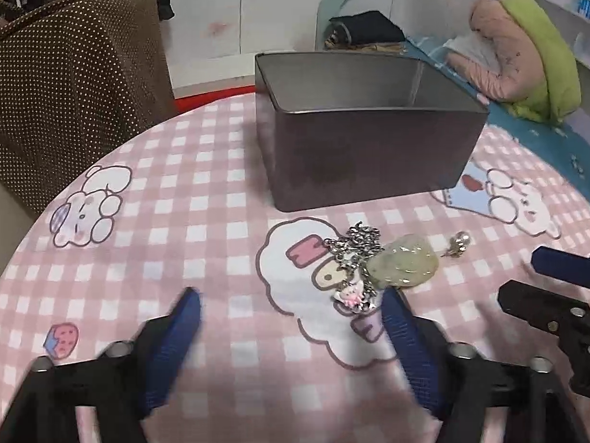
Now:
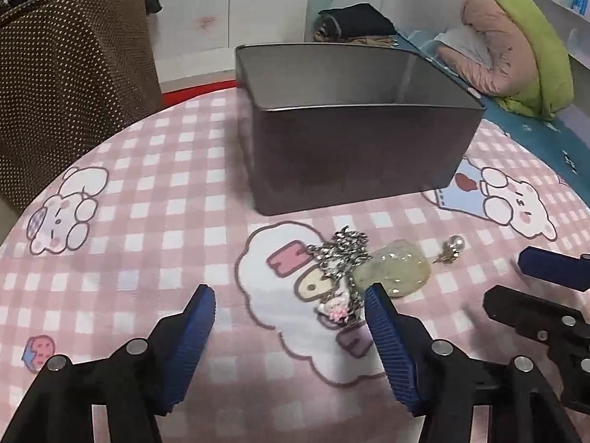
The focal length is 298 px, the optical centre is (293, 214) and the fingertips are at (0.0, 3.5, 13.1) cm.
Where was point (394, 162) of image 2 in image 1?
[404, 163]
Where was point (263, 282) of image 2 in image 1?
[282, 272]
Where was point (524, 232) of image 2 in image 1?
[529, 230]
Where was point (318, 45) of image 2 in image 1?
[331, 53]
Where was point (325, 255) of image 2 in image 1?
[340, 248]
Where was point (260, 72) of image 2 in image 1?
[278, 78]
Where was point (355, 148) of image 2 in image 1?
[368, 150]
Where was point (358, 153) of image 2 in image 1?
[371, 155]
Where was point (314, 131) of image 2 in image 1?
[331, 133]
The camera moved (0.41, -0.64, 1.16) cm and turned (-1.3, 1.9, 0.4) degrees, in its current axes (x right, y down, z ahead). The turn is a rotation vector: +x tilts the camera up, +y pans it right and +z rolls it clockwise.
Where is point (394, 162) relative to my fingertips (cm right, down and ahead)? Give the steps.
Same point in image 1: (404, 163)
Lens distortion: small
With the camera's turn undone = (404, 163) rotated by (1.3, -1.9, -0.4) degrees = (393, 156)
Parallax in y = 156 - 162 = -6 px, too small to triangulate
Depth by eye ~ 16.5 cm
Right of the camera ~ 5.9 cm
Down from the camera ~ -3.0 cm
Offset = (right, down, depth) - fingertips = (5.9, -3.0, 16.5) - (0.0, 3.5, 13.1) = (5.9, -6.5, 3.4) cm
If I closed now, would that point be between the fingertips? no
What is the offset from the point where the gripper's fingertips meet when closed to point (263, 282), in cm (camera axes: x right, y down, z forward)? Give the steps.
Same point in image 1: (282, 272)
Lens distortion: small
With the camera's turn undone = (282, 272) rotated by (1.3, -1.9, -0.4) degrees = (273, 265)
Parallax in y = 265 - 282 = -17 px
Pixels from centre = 265 - 214 = 51 px
Depth = (focal length * move down - pixels from centre * move ahead) / parallax = (298 * (-0.64) - 51 * 1.16) / (-17) = (-190.72 - 59.16) / (-17) = -249.88 / (-17) = 14.7 cm
Right of the camera = (x - centre x) * depth / focal length = (263 - 293) * 14.7 / 298 = -1.5 cm
Down from the camera = (y - centre y) * depth / focal length = (282 - 214) * 14.7 / 298 = 3.4 cm
Offset = (right, down, depth) - fingertips = (-1.5, 3.4, 14.7) - (0.0, 3.5, 13.1) = (-1.5, -0.1, 1.6) cm
If I closed now, would that point be between the fingertips? no
